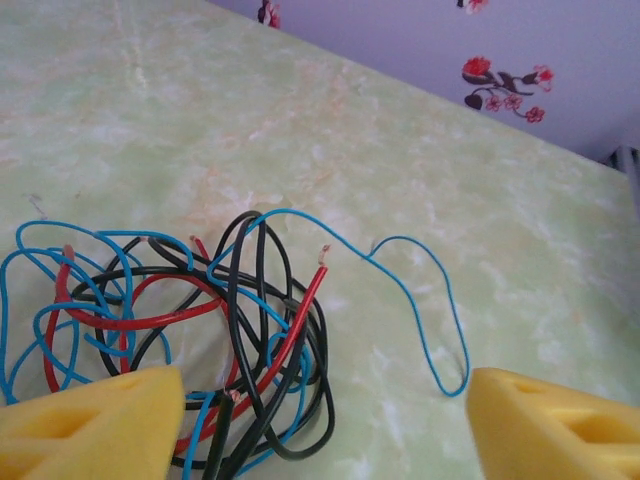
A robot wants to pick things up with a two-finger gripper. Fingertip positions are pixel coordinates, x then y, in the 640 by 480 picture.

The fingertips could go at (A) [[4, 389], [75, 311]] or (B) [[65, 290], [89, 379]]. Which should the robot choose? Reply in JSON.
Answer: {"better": "A", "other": "blocked"}

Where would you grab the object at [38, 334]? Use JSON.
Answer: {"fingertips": [[29, 428], [76, 295]]}

